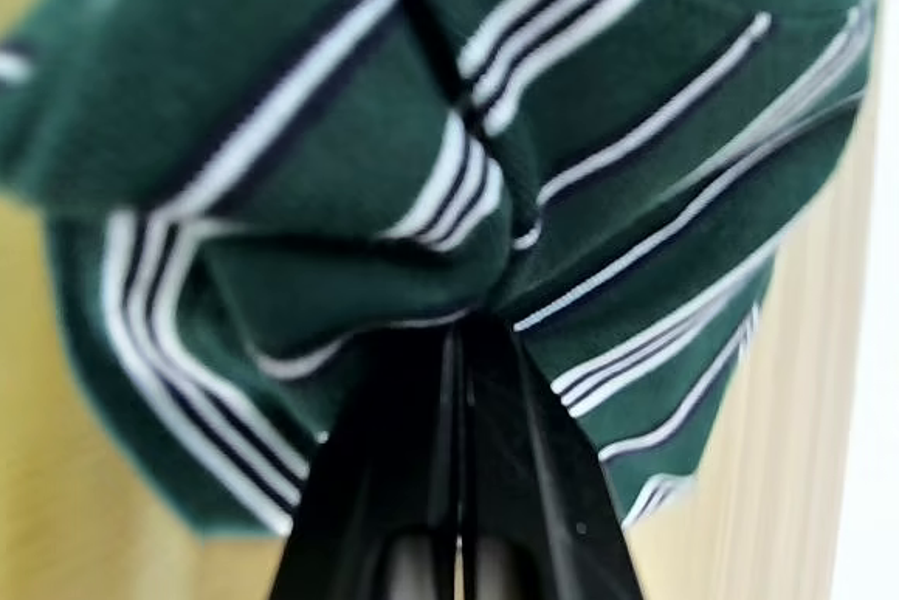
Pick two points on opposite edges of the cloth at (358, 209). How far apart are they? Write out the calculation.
Real size ≈ 16.8 cm
Edges: (37, 209), (803, 209)
Size in the image = 803 - 37 = 766 px
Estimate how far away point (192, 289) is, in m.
0.08
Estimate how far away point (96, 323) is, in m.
0.08
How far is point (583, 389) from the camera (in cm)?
11.5
